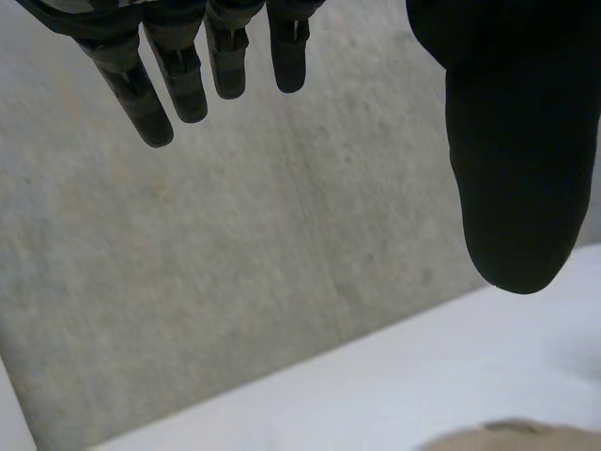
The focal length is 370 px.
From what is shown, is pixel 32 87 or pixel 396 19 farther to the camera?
pixel 396 19

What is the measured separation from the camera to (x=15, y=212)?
607 millimetres

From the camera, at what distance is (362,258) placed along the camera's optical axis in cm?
75.0

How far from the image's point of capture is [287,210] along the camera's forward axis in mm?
712

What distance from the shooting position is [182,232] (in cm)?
66.8

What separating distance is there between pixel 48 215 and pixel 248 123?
14.94 inches

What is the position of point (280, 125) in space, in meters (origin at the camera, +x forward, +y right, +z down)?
(0.705, -0.040, -0.197)

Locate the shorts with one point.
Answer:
[512,438]

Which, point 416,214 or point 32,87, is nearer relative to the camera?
point 32,87

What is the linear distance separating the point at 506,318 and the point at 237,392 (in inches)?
20.35

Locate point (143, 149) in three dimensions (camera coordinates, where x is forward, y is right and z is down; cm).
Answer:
(64.9, -28.0, -13.9)

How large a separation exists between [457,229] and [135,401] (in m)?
0.72

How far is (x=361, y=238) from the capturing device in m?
0.75

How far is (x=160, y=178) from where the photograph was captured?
657 millimetres

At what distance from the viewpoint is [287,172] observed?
0.71 m

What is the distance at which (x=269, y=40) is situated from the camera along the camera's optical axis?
69.5cm

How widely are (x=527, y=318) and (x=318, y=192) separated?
0.45m
